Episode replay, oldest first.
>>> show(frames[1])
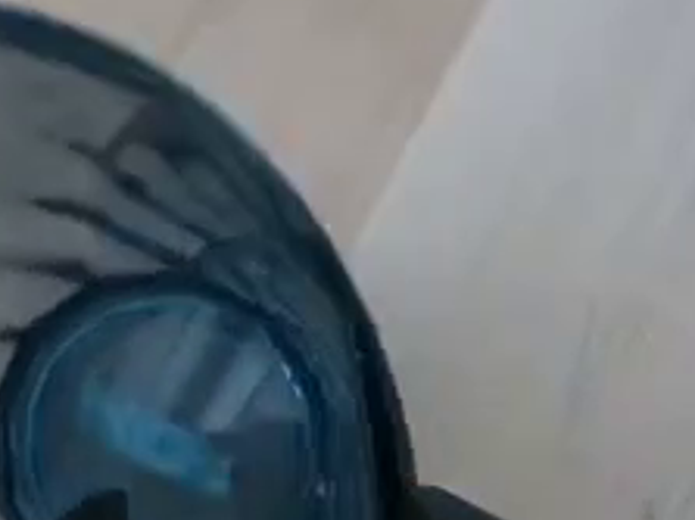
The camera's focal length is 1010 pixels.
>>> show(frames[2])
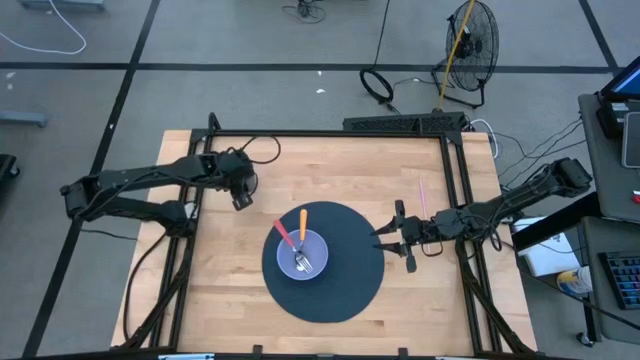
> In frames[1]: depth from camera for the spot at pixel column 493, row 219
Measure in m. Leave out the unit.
0.188
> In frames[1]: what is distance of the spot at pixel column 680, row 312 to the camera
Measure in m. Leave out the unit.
0.184
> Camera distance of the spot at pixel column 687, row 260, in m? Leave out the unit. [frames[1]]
0.185
